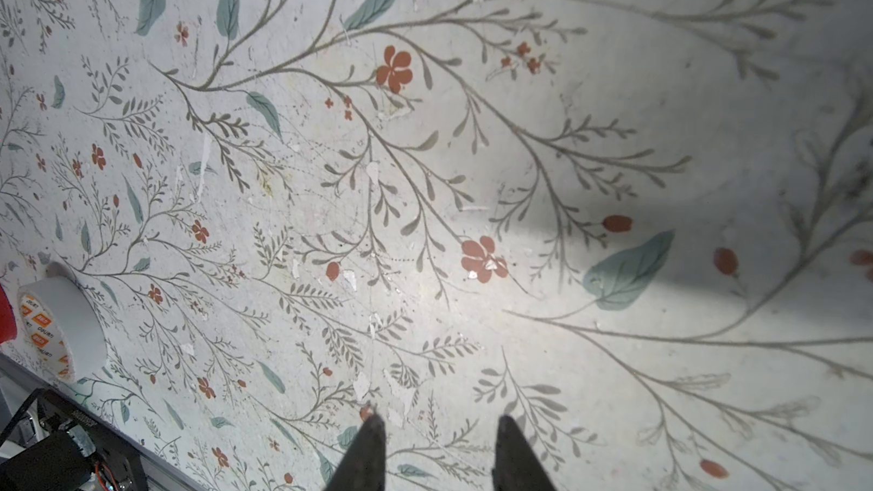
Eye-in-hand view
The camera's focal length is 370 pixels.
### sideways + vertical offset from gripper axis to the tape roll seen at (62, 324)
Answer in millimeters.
314 mm left, 118 mm down

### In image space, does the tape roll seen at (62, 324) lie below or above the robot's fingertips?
Above

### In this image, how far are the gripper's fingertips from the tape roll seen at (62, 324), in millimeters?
About 380 mm

